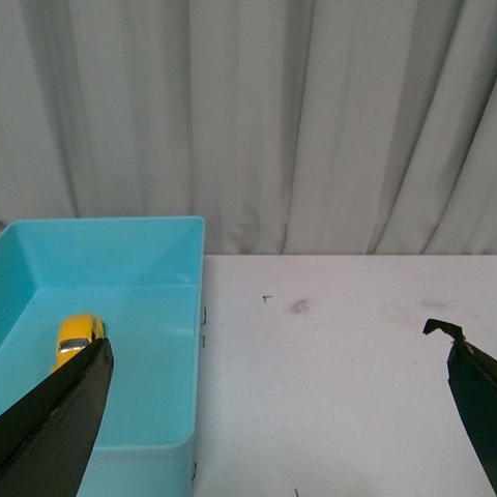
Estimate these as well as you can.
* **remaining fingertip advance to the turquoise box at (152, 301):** 34 cm
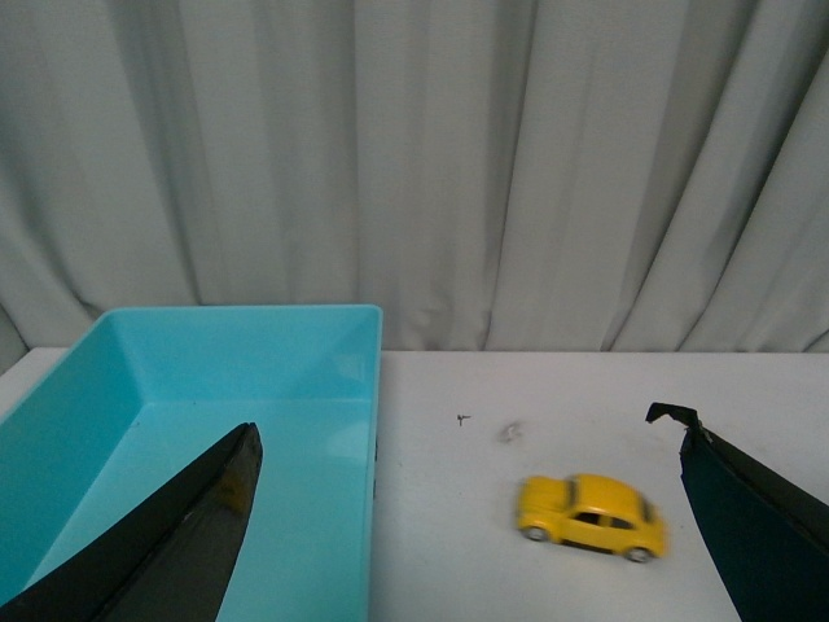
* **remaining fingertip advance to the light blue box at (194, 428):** 28 cm
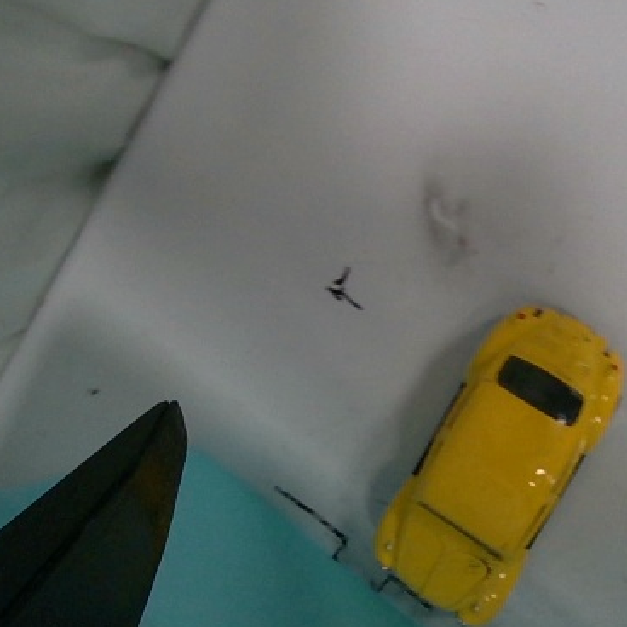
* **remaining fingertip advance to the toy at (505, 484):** 6 cm
